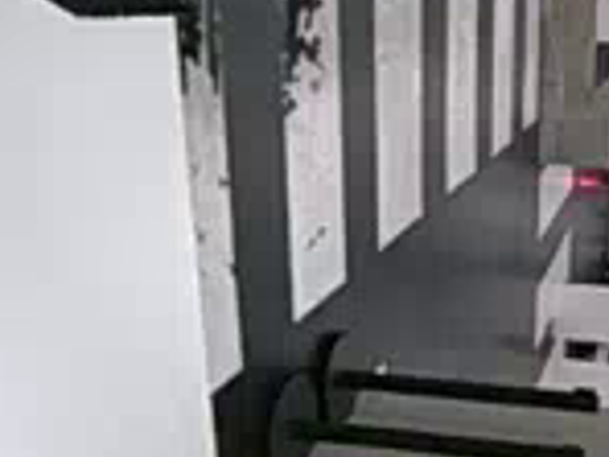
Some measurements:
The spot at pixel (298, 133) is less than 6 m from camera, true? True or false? True.
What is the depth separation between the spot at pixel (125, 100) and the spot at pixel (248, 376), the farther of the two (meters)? Approximately 1.90 m.
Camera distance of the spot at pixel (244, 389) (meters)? Approximately 2.48 m.
